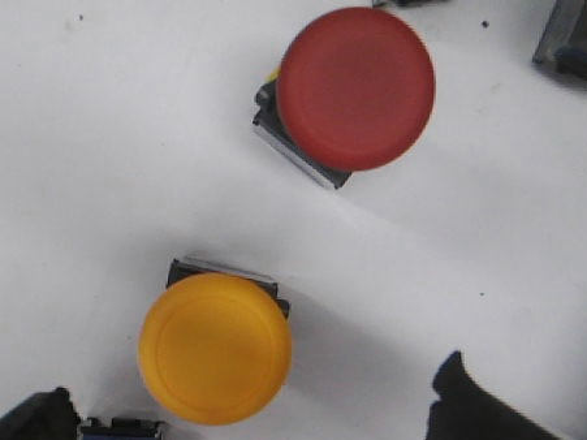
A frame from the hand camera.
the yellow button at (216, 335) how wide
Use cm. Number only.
4
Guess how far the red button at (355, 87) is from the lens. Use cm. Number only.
15
